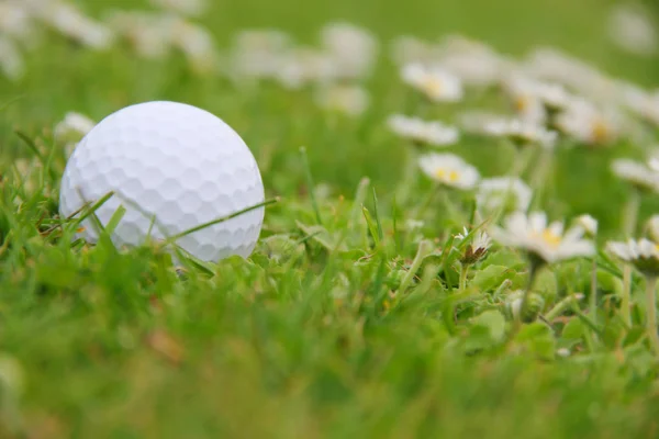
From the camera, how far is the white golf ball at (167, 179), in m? Maybe 0.231 metres.
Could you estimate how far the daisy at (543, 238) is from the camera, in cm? The depth is 21.5 centimetres.
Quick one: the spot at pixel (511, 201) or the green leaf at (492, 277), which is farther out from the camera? That's the spot at pixel (511, 201).
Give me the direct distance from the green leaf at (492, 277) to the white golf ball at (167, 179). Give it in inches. ~2.8 inches
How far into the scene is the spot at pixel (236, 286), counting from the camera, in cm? 22.1 centimetres from the camera.
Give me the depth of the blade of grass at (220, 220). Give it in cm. About 22.9 centimetres from the camera.
